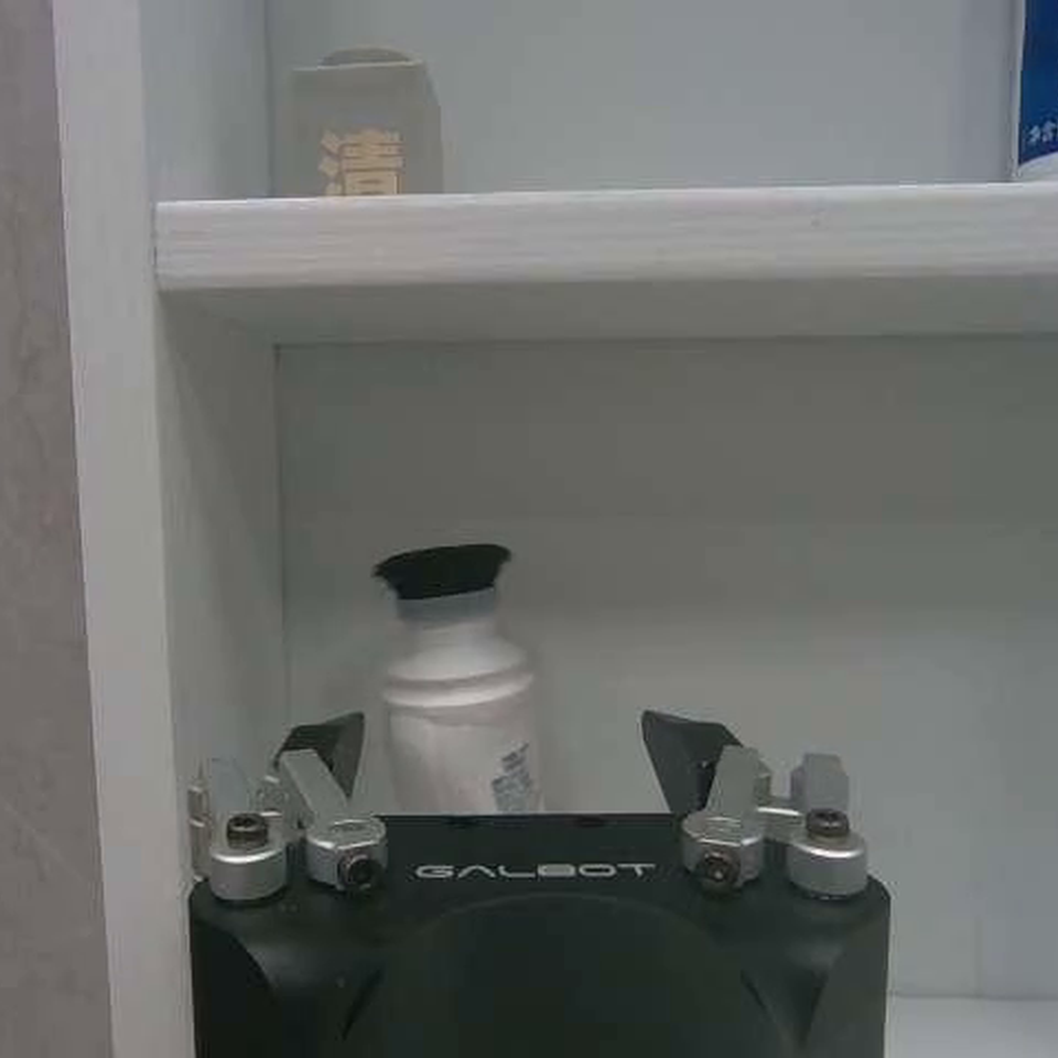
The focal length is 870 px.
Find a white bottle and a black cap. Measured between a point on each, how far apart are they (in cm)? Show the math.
White bottle: pixel (455, 693), depth ≈ 20.8 cm
Black cap: pixel (437, 571), depth ≈ 21.4 cm
Gap across the image ≈ 2.9 cm
Depth gap = 21.4 - 20.8 = 0.6 cm
Distance = √(gap across the image² + depth gap²) = √(2.9² + 0.6²) = 3.0 cm
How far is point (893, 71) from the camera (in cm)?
23.3
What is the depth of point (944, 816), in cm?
25.7
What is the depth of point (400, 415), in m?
0.257
